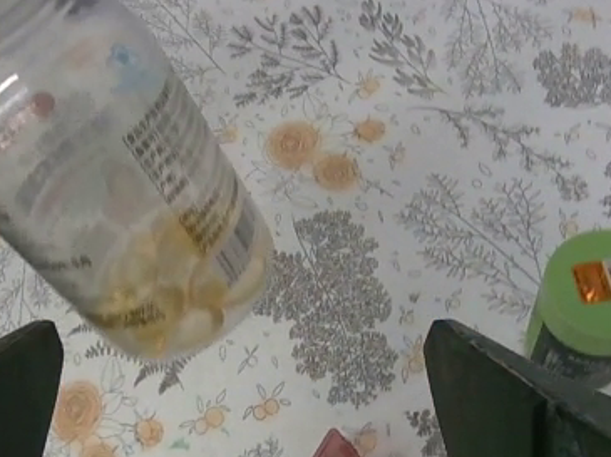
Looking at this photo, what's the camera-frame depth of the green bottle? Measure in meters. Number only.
0.269
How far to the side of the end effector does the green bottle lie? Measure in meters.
right 0.150
